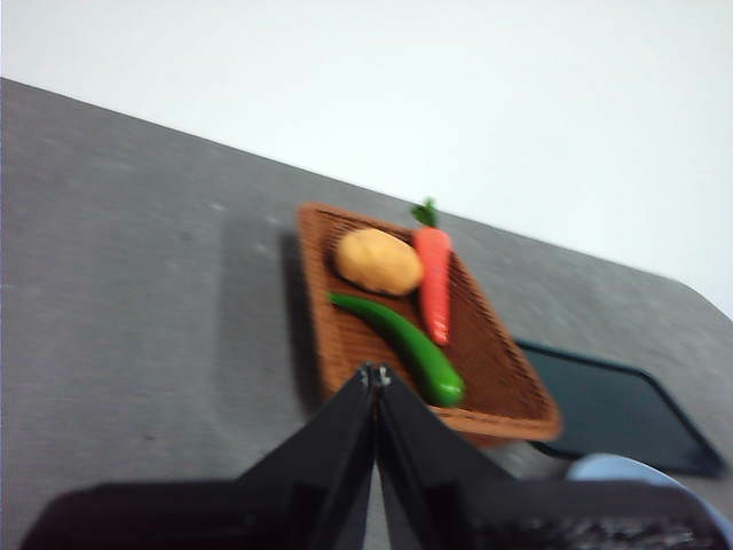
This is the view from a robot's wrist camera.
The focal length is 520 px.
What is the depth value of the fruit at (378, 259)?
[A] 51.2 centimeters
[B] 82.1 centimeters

A

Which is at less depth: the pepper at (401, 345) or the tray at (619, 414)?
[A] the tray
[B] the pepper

B

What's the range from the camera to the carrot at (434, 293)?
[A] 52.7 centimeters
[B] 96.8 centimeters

A

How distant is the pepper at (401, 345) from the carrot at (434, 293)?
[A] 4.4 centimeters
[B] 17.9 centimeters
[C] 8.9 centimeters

C

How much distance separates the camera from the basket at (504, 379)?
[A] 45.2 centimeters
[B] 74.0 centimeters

A

